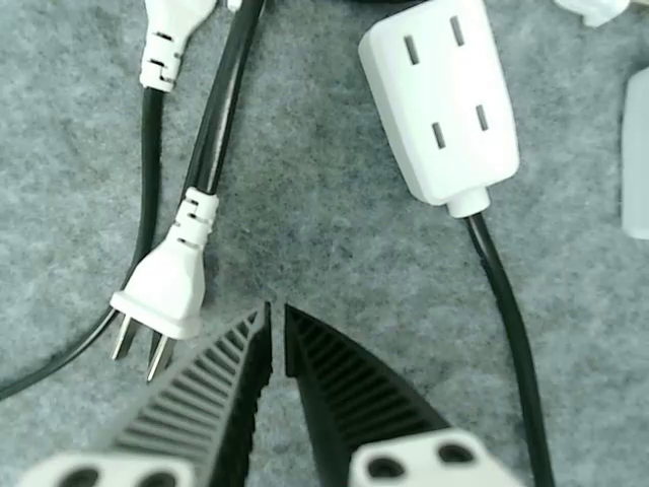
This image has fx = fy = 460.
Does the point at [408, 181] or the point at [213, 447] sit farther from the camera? point at [408, 181]
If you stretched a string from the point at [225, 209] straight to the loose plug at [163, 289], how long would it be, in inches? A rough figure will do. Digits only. 1
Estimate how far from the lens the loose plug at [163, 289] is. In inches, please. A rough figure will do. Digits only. 4
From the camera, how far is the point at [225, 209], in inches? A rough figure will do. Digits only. 5
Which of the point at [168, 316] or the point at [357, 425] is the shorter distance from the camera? point at [357, 425]
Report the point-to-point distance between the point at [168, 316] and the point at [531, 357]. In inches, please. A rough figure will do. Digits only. 4
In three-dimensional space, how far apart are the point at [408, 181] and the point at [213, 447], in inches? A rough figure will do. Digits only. 3
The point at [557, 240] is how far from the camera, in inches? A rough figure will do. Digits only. 5
